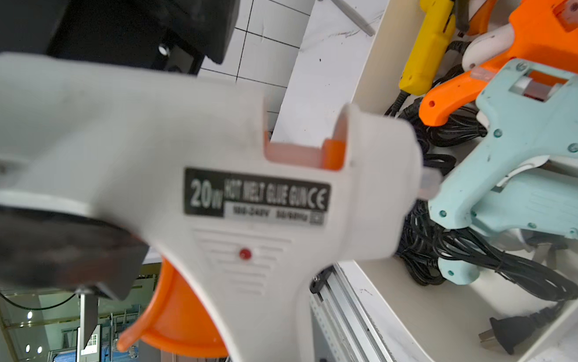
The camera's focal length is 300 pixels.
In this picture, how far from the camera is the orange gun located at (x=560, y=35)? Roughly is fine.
7 in
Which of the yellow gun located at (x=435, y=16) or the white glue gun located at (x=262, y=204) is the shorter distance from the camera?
the white glue gun
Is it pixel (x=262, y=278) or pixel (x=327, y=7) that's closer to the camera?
pixel (x=262, y=278)
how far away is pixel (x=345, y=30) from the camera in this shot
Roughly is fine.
19 in
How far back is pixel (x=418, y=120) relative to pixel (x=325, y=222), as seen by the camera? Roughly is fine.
9 in
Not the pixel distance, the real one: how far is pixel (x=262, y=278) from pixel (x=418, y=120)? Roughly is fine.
11 in
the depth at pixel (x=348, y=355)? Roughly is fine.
17 in
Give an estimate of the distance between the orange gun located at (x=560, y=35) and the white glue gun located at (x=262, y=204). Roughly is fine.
9 in
